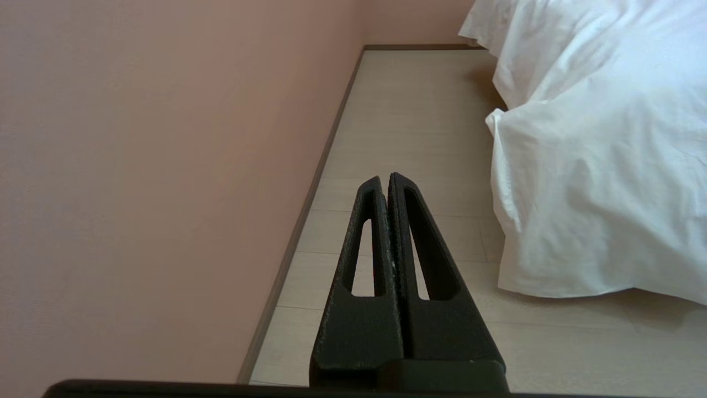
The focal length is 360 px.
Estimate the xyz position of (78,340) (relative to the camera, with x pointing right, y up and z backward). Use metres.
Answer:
(-0.279, -0.138, -0.357)

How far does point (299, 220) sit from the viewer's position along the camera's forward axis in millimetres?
1128

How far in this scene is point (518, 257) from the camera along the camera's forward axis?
770mm

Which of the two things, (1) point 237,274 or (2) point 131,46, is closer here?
(2) point 131,46

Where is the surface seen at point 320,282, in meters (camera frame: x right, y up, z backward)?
(-0.095, -0.216, -0.982)

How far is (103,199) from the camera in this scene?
1.242ft

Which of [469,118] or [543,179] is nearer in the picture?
[543,179]

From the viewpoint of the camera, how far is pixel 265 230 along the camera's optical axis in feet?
2.81

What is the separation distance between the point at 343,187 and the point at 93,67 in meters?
1.00

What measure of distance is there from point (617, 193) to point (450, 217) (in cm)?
56.5

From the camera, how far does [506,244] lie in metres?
0.78

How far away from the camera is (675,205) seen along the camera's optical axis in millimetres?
625

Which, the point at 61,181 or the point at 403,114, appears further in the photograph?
the point at 403,114

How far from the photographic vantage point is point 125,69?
401 mm

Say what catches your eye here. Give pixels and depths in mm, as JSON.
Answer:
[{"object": "duvet", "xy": [596, 166], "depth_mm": 639}]

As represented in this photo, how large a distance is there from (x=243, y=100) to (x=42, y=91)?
16.38 inches

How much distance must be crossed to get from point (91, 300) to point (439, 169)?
1.23 meters

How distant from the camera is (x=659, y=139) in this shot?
605 mm
